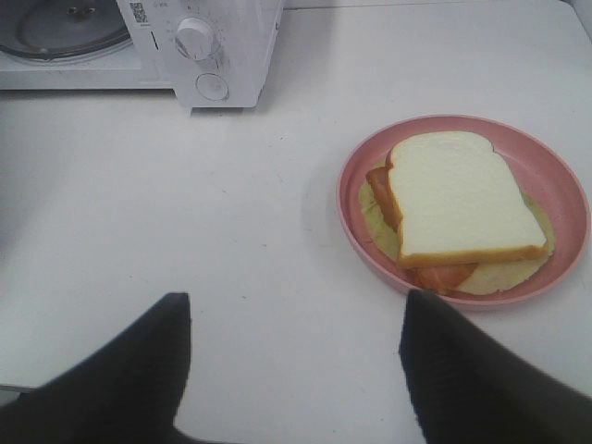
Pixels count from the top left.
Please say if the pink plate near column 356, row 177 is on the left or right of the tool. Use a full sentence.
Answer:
To reach the pink plate near column 356, row 177, the hand has to go right.
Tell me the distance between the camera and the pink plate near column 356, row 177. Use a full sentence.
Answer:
The distance from the camera to the pink plate near column 356, row 177 is 44 centimetres.
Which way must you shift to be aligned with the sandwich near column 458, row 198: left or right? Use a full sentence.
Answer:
Measured against the claw, the sandwich near column 458, row 198 lies right.
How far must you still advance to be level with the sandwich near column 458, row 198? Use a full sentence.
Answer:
Projected onto the approach axis, the distance from the fingertips to the sandwich near column 458, row 198 comes to 25 centimetres.
